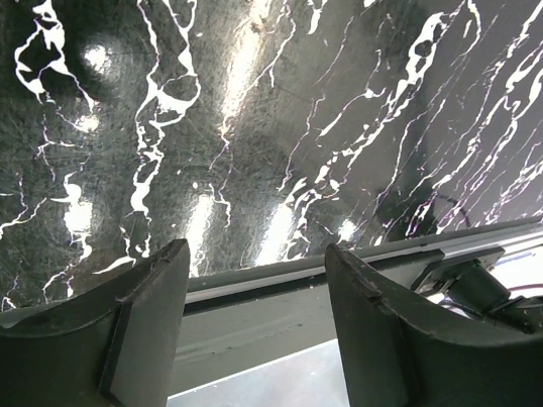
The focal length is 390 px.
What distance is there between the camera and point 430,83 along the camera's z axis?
10.54 inches

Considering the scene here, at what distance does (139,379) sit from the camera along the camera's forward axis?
91 mm

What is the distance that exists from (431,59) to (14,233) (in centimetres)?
25.9

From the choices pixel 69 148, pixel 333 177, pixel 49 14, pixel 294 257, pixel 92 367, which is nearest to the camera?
pixel 92 367

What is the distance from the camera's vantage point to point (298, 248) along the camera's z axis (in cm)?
32.0

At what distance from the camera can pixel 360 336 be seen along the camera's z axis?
0.337 ft

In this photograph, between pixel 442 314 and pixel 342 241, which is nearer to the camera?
pixel 442 314

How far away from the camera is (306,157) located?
0.253 m

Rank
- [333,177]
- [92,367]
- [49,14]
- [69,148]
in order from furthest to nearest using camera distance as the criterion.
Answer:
[333,177], [69,148], [49,14], [92,367]

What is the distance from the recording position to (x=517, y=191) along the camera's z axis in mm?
490

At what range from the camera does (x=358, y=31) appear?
209mm

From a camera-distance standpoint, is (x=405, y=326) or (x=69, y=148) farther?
(x=69, y=148)

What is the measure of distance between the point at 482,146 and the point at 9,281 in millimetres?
384

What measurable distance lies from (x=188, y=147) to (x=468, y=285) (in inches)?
18.39

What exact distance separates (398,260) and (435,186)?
0.116 metres

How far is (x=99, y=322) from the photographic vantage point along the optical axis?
0.070 m

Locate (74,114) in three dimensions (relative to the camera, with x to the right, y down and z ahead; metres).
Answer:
(-0.083, -0.037, 0.162)

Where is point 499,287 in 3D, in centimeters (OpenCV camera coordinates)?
(29.8, 11.0, 51.8)

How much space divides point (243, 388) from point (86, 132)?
1.218ft

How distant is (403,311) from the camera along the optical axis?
0.083 meters

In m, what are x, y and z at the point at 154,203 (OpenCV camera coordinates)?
(-0.064, 0.000, 0.216)

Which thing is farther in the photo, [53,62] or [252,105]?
[252,105]

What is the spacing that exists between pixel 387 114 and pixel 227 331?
223 mm
